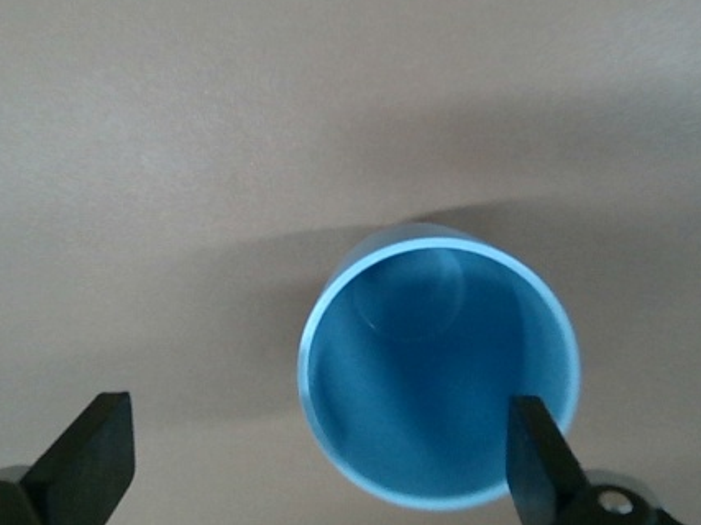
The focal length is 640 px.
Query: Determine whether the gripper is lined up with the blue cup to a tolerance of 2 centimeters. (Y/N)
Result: N
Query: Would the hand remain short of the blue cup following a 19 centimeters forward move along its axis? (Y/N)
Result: N
